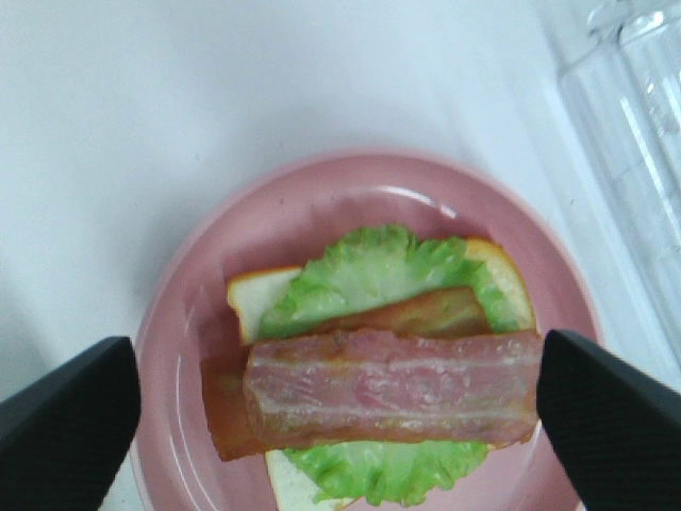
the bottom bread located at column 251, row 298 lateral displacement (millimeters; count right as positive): -35
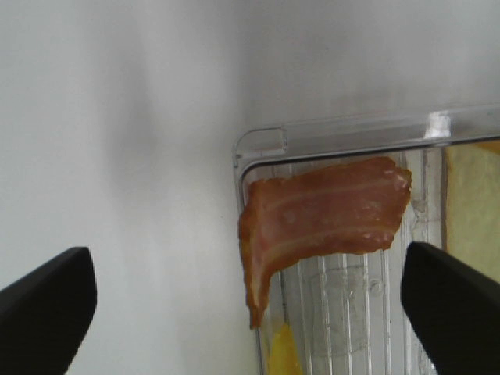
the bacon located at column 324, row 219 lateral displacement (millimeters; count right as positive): +40
